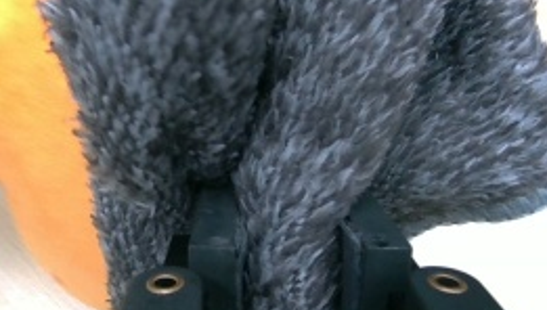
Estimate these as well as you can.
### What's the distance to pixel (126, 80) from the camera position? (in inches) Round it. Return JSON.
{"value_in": 3}

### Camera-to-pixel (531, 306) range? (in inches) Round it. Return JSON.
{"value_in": 7}

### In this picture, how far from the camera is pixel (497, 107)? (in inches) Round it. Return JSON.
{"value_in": 4}

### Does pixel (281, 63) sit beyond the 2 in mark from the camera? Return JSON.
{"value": true}

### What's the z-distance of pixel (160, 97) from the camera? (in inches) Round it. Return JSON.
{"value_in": 3}

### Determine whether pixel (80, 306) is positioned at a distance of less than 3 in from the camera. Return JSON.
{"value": false}

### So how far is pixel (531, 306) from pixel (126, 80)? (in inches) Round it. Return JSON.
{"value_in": 7}

